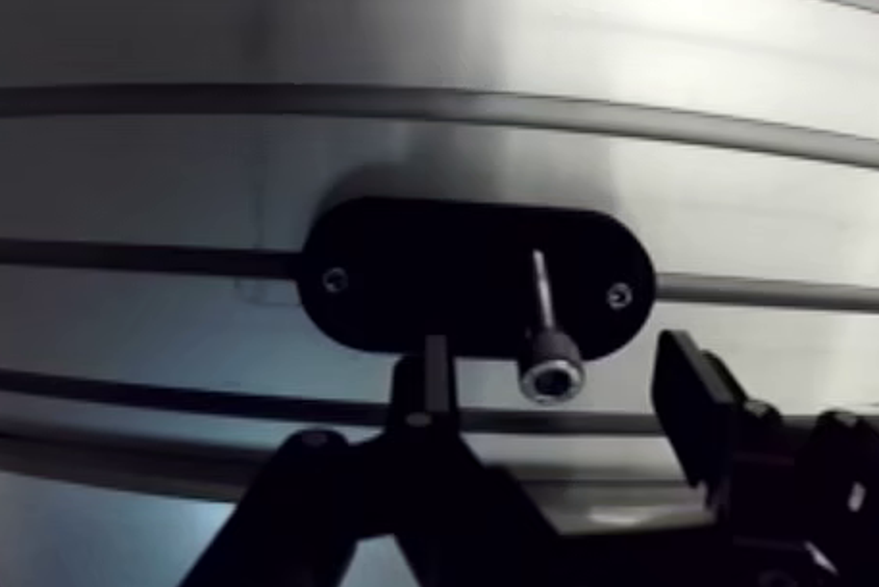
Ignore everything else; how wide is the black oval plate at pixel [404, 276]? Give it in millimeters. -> around 43 mm
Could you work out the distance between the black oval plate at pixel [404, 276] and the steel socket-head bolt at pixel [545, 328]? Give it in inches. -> around 1.8 in
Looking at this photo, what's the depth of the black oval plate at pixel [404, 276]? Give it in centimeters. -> around 20.6 cm
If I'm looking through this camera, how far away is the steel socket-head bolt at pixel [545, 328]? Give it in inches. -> around 7.2 in
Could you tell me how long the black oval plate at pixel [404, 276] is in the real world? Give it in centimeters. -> around 10.4 cm
